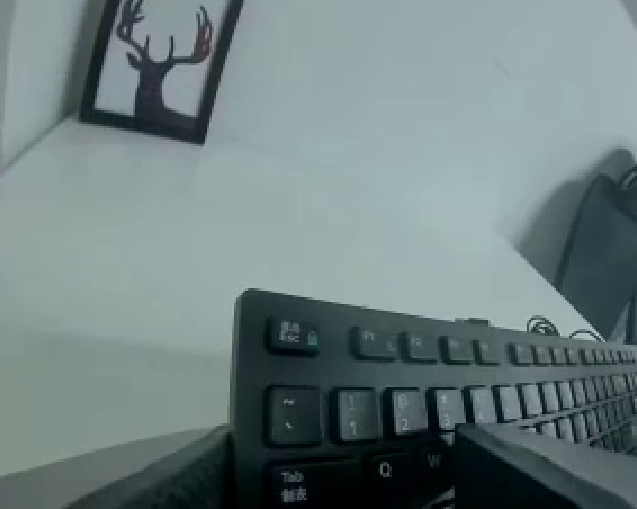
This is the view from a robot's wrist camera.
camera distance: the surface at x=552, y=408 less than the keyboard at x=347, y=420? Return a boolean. False
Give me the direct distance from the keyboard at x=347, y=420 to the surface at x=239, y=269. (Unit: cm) 17.5 centimeters.
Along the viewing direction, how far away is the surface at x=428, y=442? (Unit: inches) 4.0 inches.
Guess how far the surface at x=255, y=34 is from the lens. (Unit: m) 0.389 meters.
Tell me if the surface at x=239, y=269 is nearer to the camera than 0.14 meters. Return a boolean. False
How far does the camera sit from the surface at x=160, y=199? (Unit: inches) 11.2 inches.
